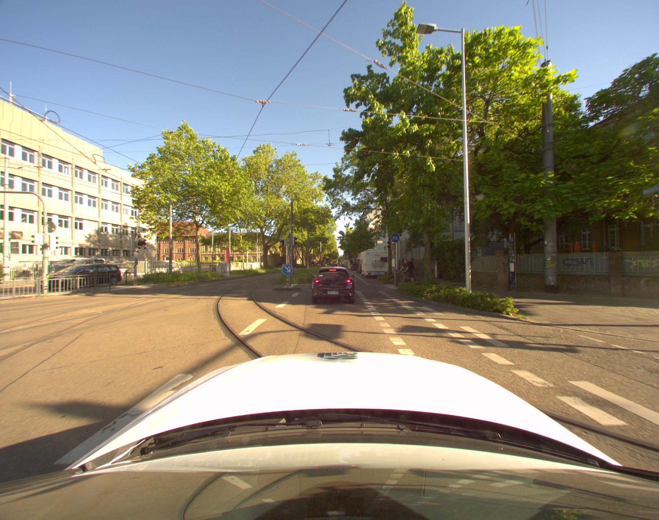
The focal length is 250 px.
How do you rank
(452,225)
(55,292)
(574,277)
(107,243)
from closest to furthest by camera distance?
(574,277) < (55,292) < (452,225) < (107,243)

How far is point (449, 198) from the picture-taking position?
13.4m

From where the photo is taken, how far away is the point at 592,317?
268 inches

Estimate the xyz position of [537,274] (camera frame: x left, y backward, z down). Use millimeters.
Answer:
(-9667, -11747, 767)

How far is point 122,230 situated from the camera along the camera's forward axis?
2333 inches

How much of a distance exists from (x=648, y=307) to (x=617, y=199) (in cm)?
431

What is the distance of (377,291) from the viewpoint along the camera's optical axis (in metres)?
14.5

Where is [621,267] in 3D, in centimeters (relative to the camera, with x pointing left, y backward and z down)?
(-1136, -974, 36)

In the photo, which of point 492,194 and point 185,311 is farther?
point 492,194

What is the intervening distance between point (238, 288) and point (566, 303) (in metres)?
16.3

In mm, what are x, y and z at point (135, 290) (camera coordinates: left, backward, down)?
(12367, -15342, 1986)

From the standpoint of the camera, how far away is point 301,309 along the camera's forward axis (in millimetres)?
8441

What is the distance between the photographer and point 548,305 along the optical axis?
27.6 ft

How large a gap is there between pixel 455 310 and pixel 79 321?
37.7 ft

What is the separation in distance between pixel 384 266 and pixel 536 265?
13.3 meters

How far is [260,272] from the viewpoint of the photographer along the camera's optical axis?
3607 cm

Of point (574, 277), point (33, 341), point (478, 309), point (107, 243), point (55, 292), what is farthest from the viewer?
point (107, 243)

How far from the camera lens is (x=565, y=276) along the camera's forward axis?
1098cm

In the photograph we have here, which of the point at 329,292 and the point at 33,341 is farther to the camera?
the point at 329,292

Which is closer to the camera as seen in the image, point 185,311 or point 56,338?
point 56,338

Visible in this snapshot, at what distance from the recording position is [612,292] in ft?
32.4

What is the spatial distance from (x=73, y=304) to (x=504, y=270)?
19.8 meters

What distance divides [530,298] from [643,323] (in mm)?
3710
